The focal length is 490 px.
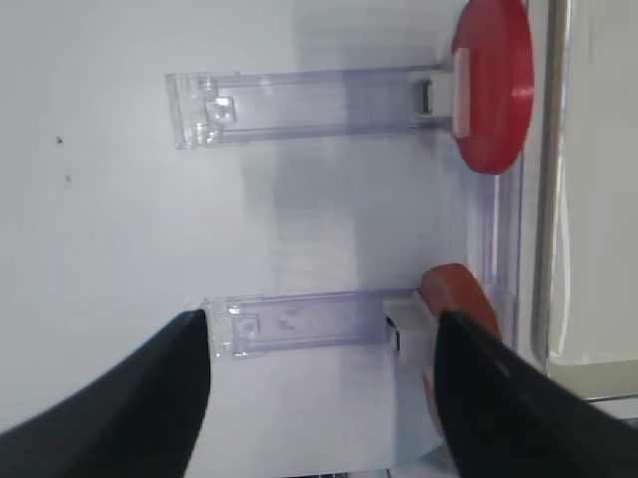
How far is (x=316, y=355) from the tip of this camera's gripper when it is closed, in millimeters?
189

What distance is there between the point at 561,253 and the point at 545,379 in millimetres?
236

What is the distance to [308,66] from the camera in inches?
10.28

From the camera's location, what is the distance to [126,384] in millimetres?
83

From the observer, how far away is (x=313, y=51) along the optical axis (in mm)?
260

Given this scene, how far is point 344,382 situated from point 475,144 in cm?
17.0

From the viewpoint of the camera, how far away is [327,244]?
0.936ft

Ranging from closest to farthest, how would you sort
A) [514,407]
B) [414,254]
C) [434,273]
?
[514,407] → [434,273] → [414,254]

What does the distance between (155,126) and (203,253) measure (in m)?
0.075

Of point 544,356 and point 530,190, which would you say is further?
point 544,356

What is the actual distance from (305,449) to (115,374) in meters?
0.261

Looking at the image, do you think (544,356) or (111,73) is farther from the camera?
(544,356)

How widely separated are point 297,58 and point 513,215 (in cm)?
15.3

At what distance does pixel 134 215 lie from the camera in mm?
273

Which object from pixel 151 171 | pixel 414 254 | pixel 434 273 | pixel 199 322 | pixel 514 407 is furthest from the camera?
pixel 414 254

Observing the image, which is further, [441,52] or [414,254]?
[414,254]

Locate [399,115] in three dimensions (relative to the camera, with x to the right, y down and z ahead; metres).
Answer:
(0.044, -0.056, 0.270)

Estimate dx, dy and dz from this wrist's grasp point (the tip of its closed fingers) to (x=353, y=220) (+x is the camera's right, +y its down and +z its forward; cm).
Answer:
(1.8, -2.6, 16.2)

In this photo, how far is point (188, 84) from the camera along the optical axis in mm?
259

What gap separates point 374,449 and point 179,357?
0.263 meters

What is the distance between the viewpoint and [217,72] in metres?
0.258

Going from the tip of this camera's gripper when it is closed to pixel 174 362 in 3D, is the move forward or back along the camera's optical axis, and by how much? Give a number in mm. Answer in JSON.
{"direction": "back", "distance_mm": 27}

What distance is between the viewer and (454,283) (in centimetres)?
22.7

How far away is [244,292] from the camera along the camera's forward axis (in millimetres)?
288

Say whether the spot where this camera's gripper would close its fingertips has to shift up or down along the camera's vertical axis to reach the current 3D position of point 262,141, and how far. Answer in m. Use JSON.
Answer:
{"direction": "up", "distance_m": 0.069}

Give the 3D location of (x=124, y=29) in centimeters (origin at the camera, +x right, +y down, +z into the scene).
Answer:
(-10.0, -9.6, 25.1)

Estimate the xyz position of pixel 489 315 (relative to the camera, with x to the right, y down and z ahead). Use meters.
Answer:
(0.074, 0.043, 0.213)
